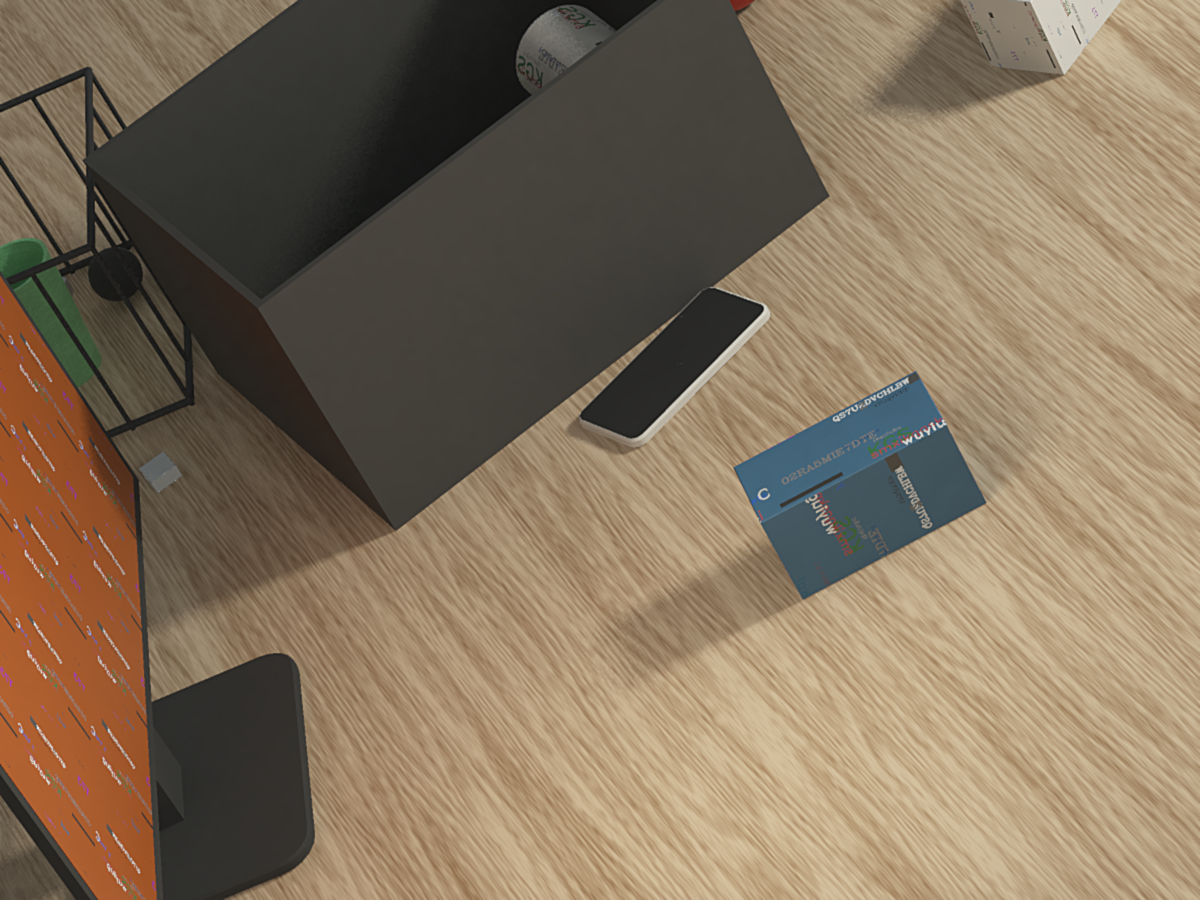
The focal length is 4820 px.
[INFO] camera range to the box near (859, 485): 3.13 m.
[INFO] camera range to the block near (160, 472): 3.56 m.
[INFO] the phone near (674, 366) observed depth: 3.40 m.
